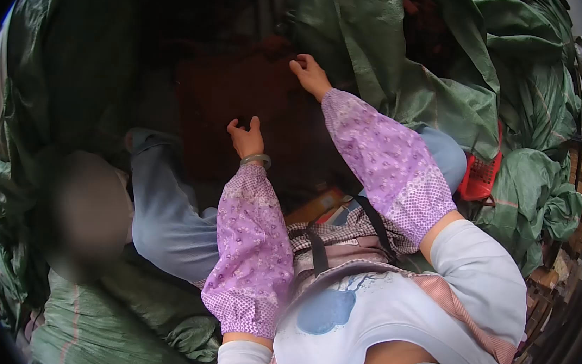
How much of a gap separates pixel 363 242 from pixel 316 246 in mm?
95

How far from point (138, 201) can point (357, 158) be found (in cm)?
40.5

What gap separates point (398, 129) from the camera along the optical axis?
11.57 inches

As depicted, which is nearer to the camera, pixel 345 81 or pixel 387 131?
pixel 387 131

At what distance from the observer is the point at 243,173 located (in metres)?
0.35

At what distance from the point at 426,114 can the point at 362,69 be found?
228mm

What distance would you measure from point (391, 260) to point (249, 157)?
35.3 centimetres

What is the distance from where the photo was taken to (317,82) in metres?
0.38

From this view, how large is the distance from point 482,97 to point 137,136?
3.762ft

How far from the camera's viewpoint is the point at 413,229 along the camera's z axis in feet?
0.78

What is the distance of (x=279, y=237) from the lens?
337mm

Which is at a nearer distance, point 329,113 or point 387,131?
point 387,131

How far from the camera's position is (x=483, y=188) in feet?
2.60

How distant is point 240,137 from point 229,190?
10.9cm

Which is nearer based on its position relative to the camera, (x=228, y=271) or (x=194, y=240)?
(x=228, y=271)

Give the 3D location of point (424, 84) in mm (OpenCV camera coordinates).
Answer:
(402, -294, 518)

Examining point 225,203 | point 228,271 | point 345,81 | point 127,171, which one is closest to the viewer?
point 228,271

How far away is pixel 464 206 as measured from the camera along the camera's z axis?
2.556 feet

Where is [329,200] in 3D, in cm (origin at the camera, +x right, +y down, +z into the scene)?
(12.5, 5.9, 69.5)

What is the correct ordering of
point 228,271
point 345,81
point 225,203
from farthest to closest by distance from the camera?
1. point 345,81
2. point 225,203
3. point 228,271

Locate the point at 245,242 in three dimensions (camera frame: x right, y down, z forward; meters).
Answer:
(-0.064, 0.086, 0.296)

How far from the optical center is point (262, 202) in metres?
0.34

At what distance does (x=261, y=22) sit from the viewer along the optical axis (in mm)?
567
